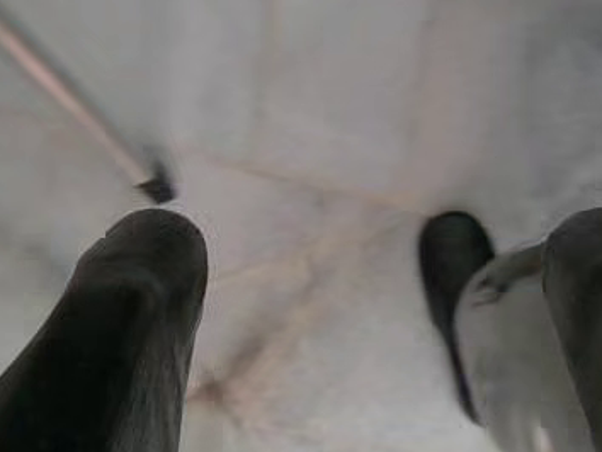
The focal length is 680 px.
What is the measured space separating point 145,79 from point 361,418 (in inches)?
14.02

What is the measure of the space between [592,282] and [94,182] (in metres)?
0.579

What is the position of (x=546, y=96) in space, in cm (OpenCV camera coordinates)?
(20.9, -11.0, 57.0)

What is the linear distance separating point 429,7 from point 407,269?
225mm

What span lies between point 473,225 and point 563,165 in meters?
0.090

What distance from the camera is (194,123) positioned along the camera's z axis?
1.995 ft

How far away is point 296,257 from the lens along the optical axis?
611 mm

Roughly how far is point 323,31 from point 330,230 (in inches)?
6.81

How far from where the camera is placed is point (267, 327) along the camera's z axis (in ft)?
2.017

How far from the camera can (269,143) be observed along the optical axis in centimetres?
60.2

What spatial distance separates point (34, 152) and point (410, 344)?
0.376 m

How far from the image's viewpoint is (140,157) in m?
0.616

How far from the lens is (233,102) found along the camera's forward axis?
1.978ft

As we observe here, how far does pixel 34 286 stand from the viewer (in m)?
0.641

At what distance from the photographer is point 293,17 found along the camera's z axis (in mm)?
591

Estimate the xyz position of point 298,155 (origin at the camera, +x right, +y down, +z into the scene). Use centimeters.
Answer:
(-0.1, -6.1, 60.1)

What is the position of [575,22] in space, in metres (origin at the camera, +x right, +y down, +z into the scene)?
(0.231, -0.170, 0.561)

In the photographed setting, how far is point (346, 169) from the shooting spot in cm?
59.7
